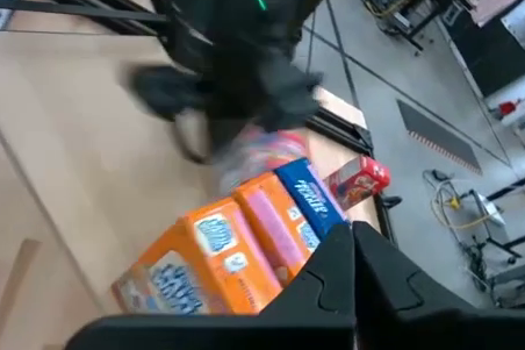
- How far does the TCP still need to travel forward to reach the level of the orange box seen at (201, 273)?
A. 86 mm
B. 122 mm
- A. 86 mm
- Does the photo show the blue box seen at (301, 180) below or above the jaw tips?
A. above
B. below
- A. above
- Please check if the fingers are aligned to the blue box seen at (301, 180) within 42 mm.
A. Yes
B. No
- B. No
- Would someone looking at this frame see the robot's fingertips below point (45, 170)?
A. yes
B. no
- A. yes
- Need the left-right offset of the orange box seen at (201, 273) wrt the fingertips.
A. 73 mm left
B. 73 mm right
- A. 73 mm left
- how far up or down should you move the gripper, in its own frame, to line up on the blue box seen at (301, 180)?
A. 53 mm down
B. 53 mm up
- A. 53 mm down
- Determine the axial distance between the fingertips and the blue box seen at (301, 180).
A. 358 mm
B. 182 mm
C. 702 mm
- B. 182 mm
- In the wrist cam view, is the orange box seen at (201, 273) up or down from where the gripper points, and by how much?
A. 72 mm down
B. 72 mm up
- A. 72 mm down
